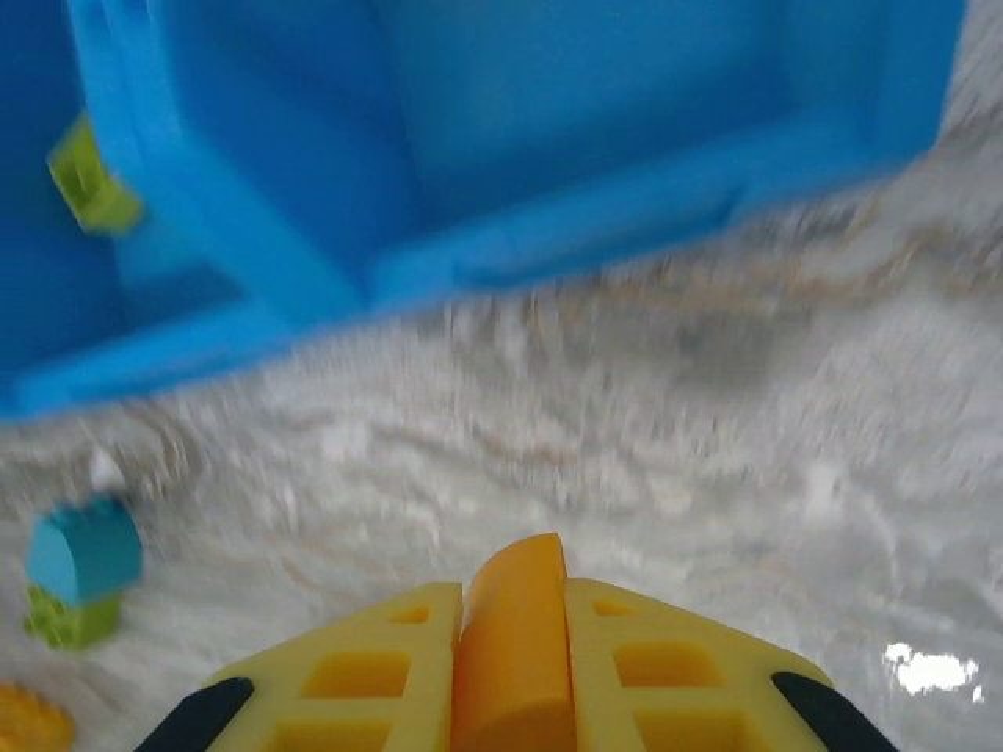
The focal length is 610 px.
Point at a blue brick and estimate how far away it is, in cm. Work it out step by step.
Pixel: (85, 552)
Endpoints: (69, 506), (94, 600)
Size in the image = √((94 − 69)² + (600 − 506)²) = 97 px
Actual size ≈ 4.2 cm
Depth = focal length × actual size ÷ size in the image = 610 × 4.2 ÷ 97 = 26.4 cm
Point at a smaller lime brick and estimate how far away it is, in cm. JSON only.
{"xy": [102, 204], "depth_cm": 24.4}
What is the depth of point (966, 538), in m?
0.176
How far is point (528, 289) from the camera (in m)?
0.215
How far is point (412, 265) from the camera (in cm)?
16.5
